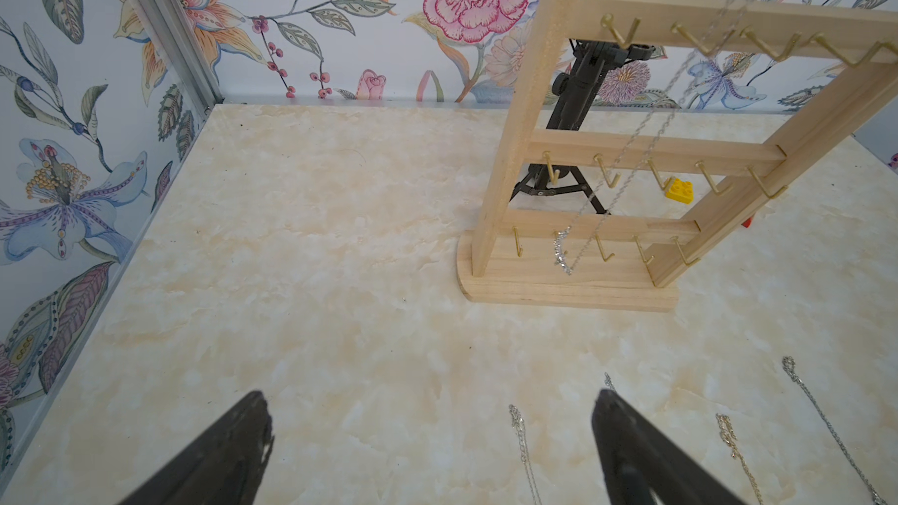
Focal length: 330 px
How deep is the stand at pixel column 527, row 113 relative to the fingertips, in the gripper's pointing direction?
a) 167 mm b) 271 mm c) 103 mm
a) 167 mm

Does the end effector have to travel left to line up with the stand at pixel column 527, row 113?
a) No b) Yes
a) No

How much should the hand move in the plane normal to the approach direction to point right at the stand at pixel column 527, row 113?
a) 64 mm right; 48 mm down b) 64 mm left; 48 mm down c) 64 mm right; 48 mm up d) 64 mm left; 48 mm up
c) 64 mm right; 48 mm up

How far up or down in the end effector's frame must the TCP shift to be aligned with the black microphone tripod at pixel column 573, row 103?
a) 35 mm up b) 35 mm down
a) 35 mm up

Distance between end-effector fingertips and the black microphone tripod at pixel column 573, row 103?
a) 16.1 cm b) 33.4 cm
b) 33.4 cm

